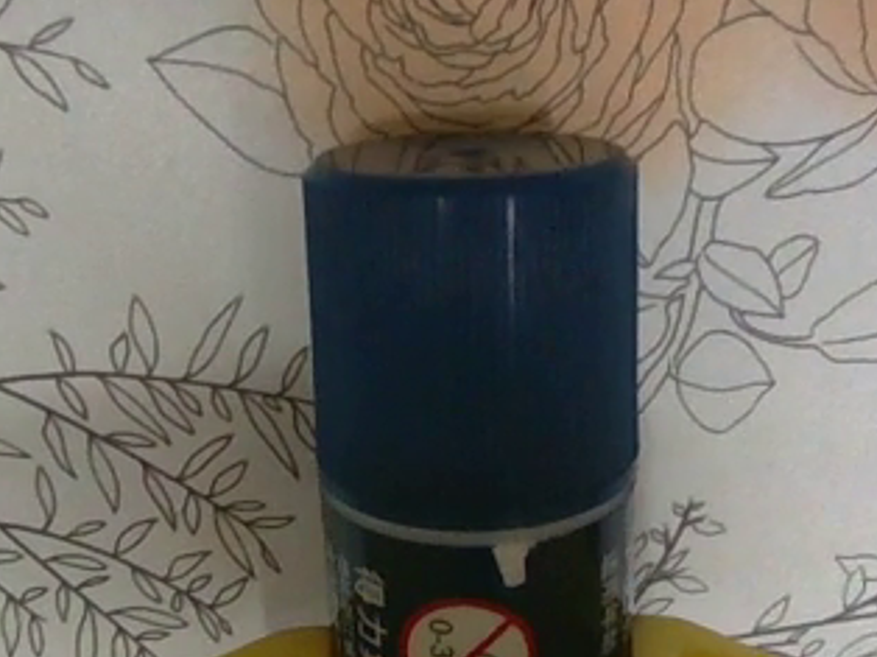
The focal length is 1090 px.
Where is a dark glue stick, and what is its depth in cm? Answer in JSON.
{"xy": [473, 258], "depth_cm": 7.2}
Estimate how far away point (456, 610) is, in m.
0.078
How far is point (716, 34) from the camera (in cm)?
9.2
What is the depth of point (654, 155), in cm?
9.5
